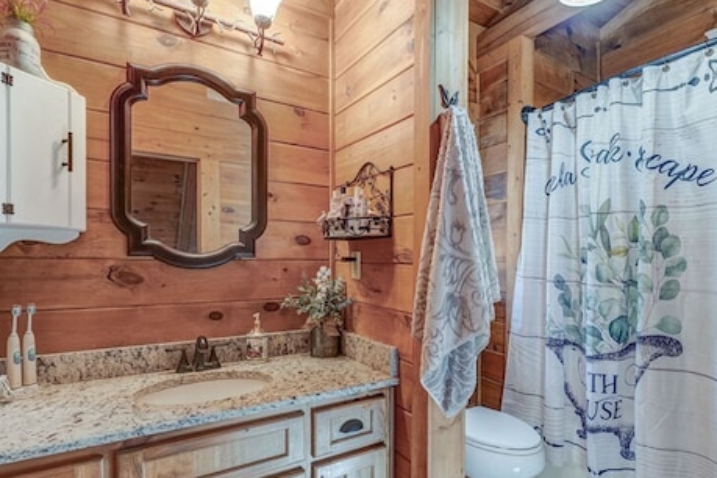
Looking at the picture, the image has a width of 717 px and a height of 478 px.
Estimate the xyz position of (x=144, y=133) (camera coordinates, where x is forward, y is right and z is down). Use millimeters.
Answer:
(1636, -799, -394)

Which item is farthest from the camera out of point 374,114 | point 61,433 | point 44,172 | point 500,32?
point 500,32

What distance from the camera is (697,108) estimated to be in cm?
143

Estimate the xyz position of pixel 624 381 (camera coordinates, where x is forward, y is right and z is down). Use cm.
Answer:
(158, 117, 63)

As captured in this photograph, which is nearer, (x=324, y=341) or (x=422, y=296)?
(x=422, y=296)

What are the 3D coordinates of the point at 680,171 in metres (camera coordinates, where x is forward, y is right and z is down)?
(1.45, 1.28, -0.27)

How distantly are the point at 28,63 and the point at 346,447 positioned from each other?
1.55m

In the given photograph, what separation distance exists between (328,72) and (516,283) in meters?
1.45

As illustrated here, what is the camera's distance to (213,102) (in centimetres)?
175

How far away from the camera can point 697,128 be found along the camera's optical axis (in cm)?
142

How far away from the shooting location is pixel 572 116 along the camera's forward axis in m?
1.91

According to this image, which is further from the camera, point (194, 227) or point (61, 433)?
point (194, 227)

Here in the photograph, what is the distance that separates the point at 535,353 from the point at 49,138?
84.8 inches

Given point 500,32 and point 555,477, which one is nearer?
point 555,477

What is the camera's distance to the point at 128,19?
5.38 feet

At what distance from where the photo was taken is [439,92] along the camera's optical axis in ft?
4.36

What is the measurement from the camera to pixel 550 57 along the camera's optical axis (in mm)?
2428

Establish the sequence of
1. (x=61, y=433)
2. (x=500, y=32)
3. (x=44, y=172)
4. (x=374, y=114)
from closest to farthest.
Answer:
(x=61, y=433) → (x=44, y=172) → (x=374, y=114) → (x=500, y=32)

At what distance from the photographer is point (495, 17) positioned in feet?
8.12

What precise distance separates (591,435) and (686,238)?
94 cm

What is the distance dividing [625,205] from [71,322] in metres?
2.22

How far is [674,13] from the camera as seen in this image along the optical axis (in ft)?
7.24

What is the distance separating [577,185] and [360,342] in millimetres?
1286
